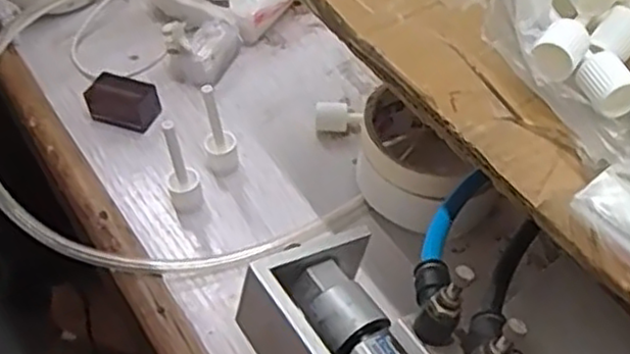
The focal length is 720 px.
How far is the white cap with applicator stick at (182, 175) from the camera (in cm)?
40.1
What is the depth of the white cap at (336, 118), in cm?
46.4
